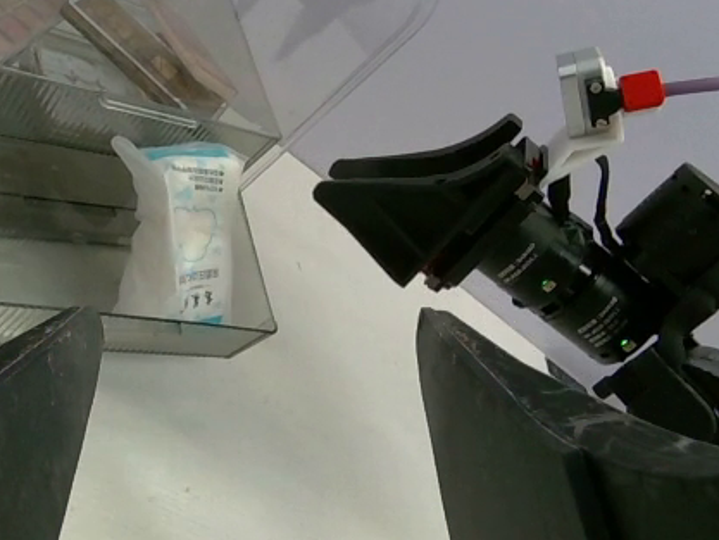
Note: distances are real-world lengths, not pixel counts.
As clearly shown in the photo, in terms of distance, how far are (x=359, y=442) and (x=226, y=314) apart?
9.37 inches

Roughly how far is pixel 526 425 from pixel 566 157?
0.289m

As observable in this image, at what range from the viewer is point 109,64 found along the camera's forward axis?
0.448m

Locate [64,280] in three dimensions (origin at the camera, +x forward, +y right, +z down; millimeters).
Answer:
(480, -218, 8)

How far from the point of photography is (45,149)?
394 mm

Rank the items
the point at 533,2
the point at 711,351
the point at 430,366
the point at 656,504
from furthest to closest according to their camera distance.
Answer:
the point at 533,2, the point at 711,351, the point at 430,366, the point at 656,504

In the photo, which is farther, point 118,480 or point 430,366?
point 118,480

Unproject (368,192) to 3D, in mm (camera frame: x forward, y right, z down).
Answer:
(402, 4, -46)

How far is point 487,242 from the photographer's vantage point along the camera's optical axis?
38.3 cm

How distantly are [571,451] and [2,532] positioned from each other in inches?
3.16

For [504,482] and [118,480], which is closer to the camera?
[504,482]

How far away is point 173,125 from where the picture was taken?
42.1 centimetres

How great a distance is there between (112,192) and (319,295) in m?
0.283

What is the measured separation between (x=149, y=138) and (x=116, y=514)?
242 millimetres

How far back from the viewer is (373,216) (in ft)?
1.336

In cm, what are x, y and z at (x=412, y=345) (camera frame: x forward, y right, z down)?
(78.9, 5.9, 8.6)

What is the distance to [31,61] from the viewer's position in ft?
1.297

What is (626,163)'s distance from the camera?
2.670 feet

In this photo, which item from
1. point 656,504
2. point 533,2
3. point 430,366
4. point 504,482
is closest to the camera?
point 656,504

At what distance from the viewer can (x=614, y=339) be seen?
15.80 inches

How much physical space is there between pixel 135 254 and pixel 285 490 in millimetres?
228

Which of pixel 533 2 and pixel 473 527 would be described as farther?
pixel 533 2

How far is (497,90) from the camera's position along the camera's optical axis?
75.0 centimetres
